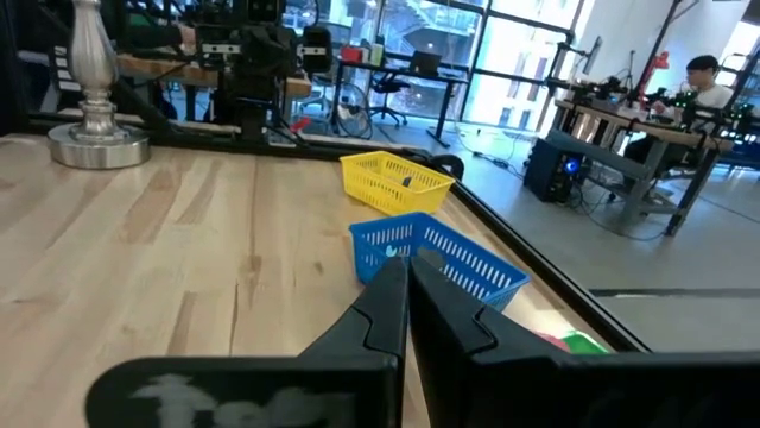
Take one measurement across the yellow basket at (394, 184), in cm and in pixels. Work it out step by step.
Real size ≈ 16.3 cm
Edge pixels: (342, 165), (440, 204)
Size in pixels = sqrt((440 - 342)^2 + (204 - 165)^2) = 105 px
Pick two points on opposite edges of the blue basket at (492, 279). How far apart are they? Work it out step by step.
Real size ≈ 17.1 cm
Edge pixels: (353, 240), (526, 275)
Size in pixels = sqrt((526 - 353)^2 + (275 - 240)^2) = 177 px
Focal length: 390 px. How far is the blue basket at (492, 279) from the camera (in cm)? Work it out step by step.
Distance from the camera = focal length * real size / size in pixels = 390 * 17.1 / 177 = 37.7 cm
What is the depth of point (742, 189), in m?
5.106
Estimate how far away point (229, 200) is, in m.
0.527
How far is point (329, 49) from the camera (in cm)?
56.3
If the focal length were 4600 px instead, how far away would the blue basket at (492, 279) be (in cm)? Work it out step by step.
Distance from the camera = focal length * real size / size in pixels = 4600 * 17.1 / 177 = 444.4 cm
